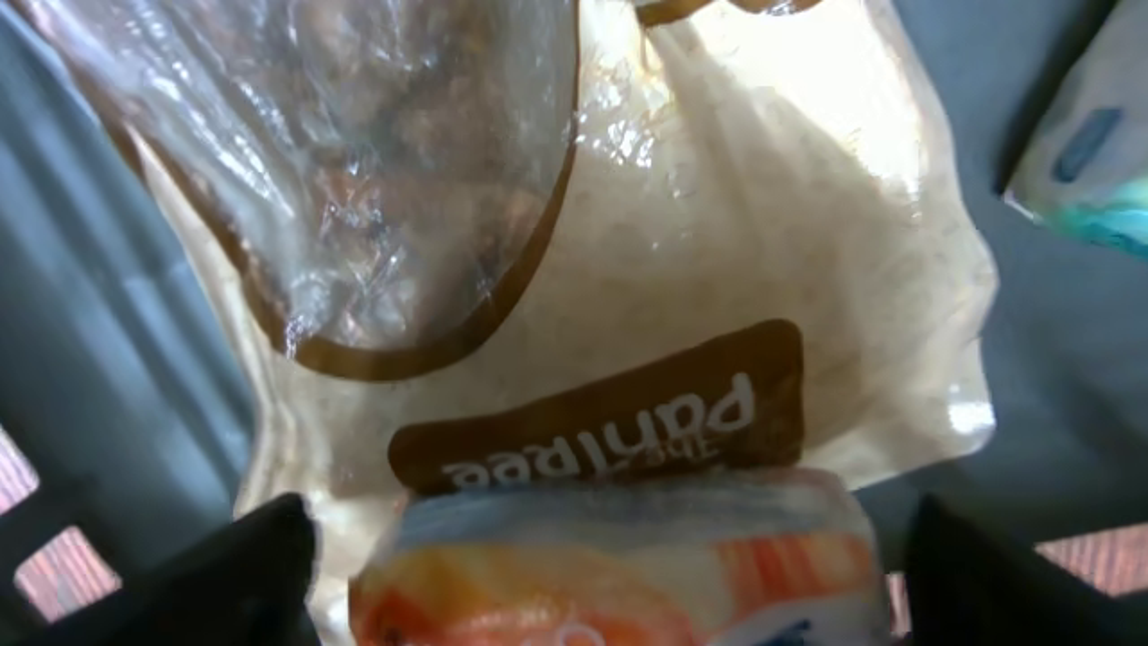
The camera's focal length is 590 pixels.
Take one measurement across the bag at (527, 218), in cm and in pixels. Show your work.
Actual size ~ 13.9 cm
Endpoints: (216, 309), (936, 100)
Size in the image = sqrt((936 - 216)**2 + (309 - 100)**2) = 750 px
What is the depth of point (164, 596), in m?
0.067
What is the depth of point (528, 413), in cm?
9.7
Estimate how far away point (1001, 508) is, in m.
0.127
